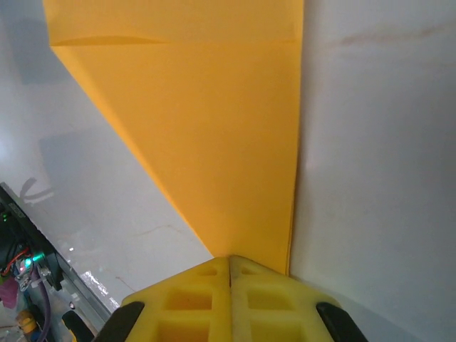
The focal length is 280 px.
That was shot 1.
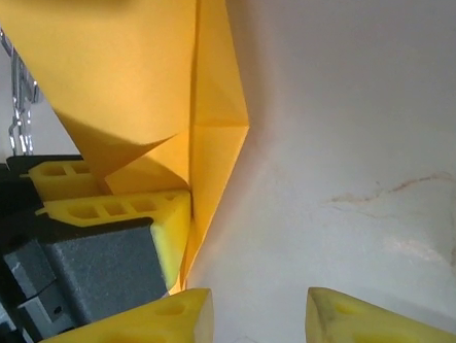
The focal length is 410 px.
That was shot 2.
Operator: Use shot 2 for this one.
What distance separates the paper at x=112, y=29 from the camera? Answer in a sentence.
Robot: The paper at x=112, y=29 has a depth from the camera of 12.7 centimetres.
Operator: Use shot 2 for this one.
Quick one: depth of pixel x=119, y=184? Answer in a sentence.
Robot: The photo places pixel x=119, y=184 at a depth of 16.6 centimetres.
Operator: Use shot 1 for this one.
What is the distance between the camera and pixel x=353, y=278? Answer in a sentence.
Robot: Pixel x=353, y=278 is at a depth of 6.5 centimetres.
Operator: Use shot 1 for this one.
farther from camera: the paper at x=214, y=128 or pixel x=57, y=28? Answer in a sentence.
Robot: Between the paper at x=214, y=128 and pixel x=57, y=28, the one lying at greater depth is pixel x=57, y=28.
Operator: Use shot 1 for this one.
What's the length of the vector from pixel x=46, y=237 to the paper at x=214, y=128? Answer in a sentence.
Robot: From pixel x=46, y=237 to the paper at x=214, y=128 it is 31.8 centimetres.
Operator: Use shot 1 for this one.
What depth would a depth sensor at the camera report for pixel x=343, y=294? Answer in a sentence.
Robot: From the lens, pixel x=343, y=294 is about 6.9 centimetres away.
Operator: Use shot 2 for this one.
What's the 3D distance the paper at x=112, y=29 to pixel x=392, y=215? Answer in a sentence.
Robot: As the crow flies, the paper at x=112, y=29 to pixel x=392, y=215 is 10.0 centimetres.
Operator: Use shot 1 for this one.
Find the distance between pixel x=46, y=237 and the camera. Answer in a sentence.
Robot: Measured from the camera, pixel x=46, y=237 is 30.9 centimetres away.
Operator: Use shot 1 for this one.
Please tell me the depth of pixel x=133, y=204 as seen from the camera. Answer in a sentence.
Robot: Relative to the camera, pixel x=133, y=204 sits at a depth of 12.9 centimetres.
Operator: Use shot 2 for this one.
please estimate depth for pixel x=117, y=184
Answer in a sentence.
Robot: The distance between the camera and pixel x=117, y=184 comes out to 16.5 centimetres.
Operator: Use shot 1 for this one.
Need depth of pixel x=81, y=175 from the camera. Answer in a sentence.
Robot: The distance between the camera and pixel x=81, y=175 comes out to 16.3 centimetres.
